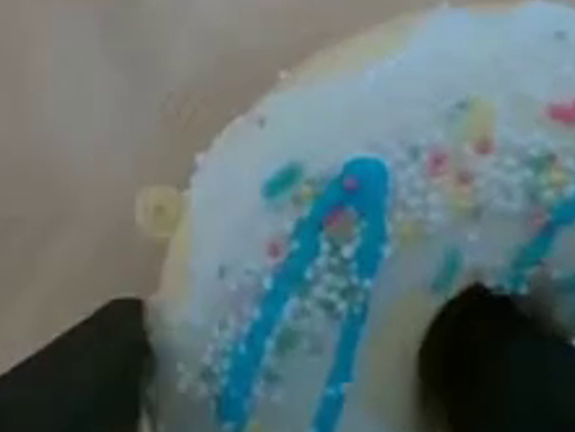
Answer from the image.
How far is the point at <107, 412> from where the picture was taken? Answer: Around 8.4 cm
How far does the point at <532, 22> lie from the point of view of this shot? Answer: Around 8.8 cm
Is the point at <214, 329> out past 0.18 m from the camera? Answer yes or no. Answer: No
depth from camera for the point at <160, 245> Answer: Around 11.6 cm
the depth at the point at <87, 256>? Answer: Around 11.6 cm
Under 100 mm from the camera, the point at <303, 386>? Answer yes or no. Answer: Yes
